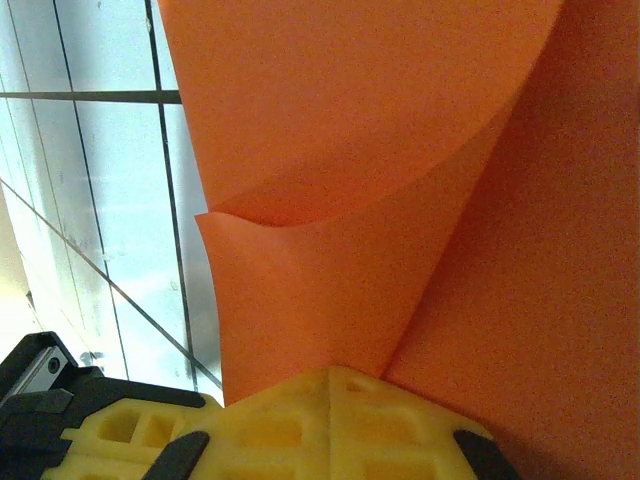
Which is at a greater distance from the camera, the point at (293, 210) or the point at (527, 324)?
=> the point at (293, 210)
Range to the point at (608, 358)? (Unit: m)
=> about 0.051 metres
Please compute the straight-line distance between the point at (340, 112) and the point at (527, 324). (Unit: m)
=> about 0.048 metres
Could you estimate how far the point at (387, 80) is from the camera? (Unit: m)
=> about 0.065 metres
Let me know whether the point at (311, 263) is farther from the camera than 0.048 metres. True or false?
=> true
